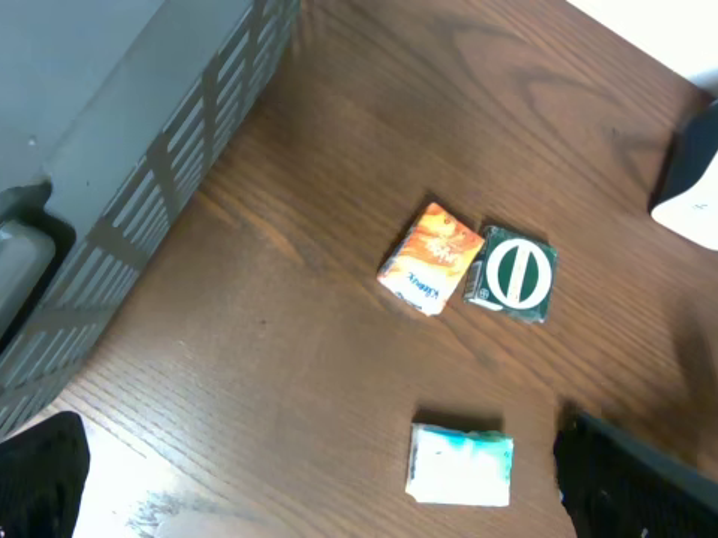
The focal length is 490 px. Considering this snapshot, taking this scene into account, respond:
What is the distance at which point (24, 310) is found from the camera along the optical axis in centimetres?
15.9

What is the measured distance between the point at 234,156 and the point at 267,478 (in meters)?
0.250

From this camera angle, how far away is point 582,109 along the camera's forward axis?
468mm

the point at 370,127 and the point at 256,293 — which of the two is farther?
the point at 370,127

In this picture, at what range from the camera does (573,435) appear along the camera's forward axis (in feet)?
0.295

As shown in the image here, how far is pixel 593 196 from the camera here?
1.501ft

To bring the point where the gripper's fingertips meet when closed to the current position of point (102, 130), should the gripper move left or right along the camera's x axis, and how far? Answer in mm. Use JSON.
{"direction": "left", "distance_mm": 83}

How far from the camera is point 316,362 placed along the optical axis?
376mm

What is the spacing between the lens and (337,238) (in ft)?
1.289

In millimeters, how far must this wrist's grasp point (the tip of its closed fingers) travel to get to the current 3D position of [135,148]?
130

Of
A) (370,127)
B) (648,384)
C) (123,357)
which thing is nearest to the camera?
(123,357)

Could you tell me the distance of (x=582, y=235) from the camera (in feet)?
1.475

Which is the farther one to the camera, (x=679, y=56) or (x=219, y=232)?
(x=679, y=56)

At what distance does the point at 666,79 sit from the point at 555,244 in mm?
214

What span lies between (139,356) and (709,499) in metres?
0.348

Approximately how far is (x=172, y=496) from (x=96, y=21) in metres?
0.367

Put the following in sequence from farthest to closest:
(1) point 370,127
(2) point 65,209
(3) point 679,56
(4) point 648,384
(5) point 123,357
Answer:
(3) point 679,56, (4) point 648,384, (1) point 370,127, (5) point 123,357, (2) point 65,209

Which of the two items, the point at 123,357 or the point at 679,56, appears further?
the point at 679,56

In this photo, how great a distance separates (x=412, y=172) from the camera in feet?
1.368

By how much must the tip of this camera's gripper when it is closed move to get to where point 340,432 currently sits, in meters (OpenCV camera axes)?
(-0.006, 0.092, 0.279)

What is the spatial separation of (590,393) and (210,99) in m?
0.387

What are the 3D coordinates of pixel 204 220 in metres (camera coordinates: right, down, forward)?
(-0.121, -0.038, 0.368)

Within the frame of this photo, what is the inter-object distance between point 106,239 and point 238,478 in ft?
0.757

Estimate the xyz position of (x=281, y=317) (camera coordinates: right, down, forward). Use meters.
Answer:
(-0.061, 0.038, 0.374)

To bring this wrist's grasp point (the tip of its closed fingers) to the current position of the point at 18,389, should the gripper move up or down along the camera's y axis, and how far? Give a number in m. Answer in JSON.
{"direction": "down", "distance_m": 0.020}

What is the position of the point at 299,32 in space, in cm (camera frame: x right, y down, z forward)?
(-5.1, -20.1, 40.9)

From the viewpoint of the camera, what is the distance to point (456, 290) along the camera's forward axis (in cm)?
41.1
